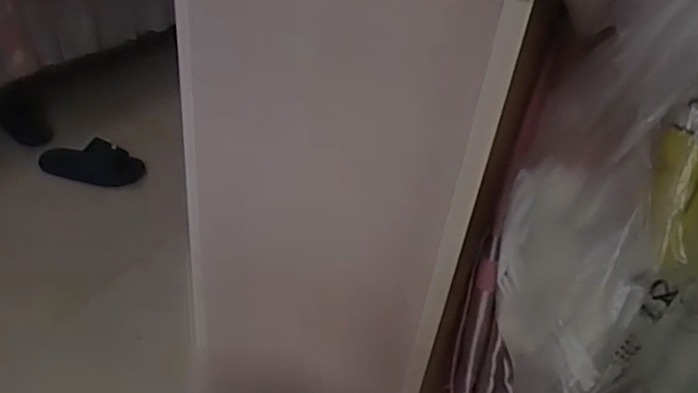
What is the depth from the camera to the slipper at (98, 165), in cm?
148.9
